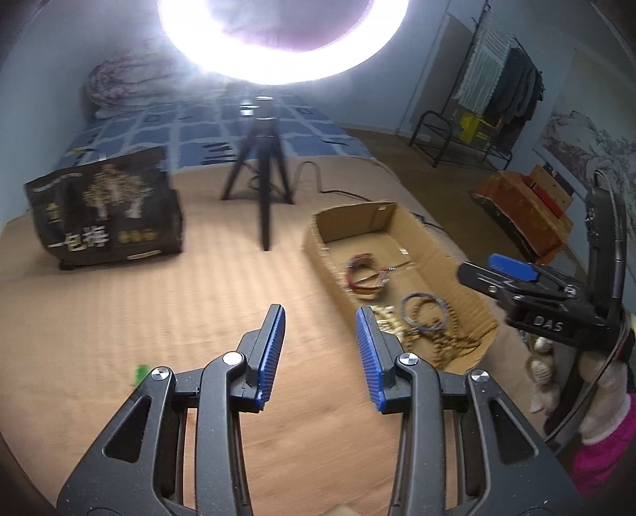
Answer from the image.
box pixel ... [417, 238]
